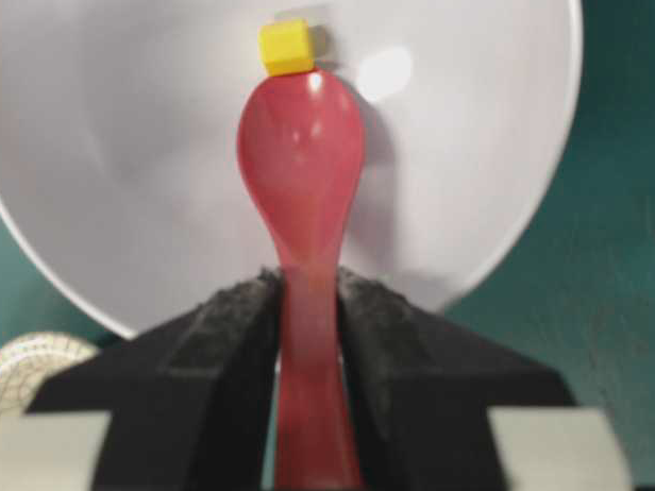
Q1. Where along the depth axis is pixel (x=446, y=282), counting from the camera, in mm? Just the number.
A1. 170

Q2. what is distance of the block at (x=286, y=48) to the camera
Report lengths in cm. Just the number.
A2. 20.0

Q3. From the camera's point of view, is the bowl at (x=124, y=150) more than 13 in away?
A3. No

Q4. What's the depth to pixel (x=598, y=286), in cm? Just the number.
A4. 22.7

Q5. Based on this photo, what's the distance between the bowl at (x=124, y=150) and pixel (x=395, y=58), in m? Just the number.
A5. 0.086

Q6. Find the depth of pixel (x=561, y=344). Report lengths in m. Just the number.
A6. 0.231

